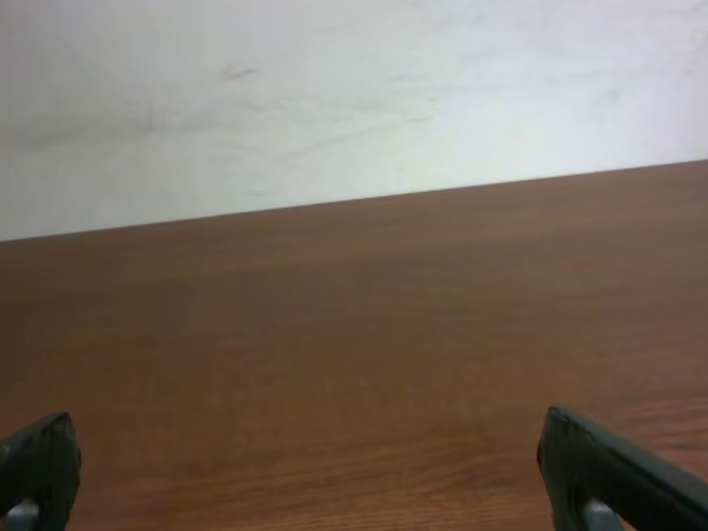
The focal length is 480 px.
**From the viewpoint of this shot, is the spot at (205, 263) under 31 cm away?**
no

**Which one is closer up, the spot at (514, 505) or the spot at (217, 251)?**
the spot at (514, 505)

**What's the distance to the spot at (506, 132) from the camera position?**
approximately 62.3 cm

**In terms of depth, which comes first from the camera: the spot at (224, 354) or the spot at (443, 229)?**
the spot at (224, 354)

